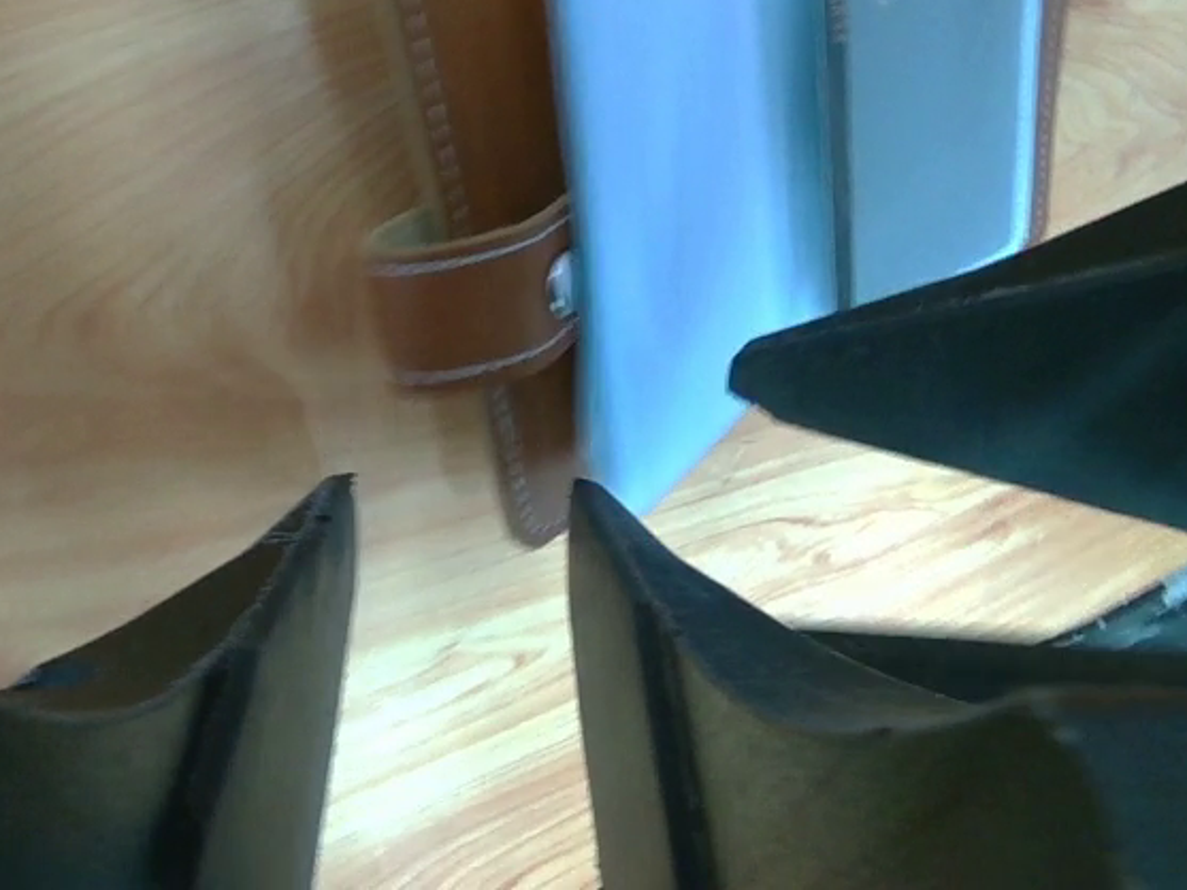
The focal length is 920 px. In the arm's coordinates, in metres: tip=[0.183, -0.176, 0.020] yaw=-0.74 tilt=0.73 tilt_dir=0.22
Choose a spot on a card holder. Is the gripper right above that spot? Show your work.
Card holder: at (678, 147)
Spot straight below the gripper: (419, 461)
Offset right in the image ≈ 0.033 m
Offset up in the image ≈ 0.054 m
Image right, in the arm's axes = (cos(yaw), sin(yaw)) = (cos(-0.74), sin(-0.74)) = (0.738, -0.674)
Image up, in the arm's axes = (-sin(yaw), cos(yaw)) = (0.674, 0.738)
Move = offset right × image right + offset up × image up = 0.033 × (0.738, -0.674) + 0.054 × (0.674, 0.738) = (0.061, 0.018) m
Target = tip + move = (0.183, -0.176) + (0.061, 0.018) = (0.244, -0.158) m
Distance to move = √(0.061² + 0.018²) = 0.064 m
Lined up (within 0.02 m)? 0.064 ≥ 0.02, so no
